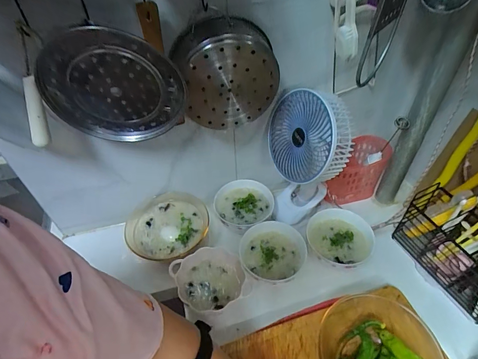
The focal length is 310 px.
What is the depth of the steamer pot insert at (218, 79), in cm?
48.2
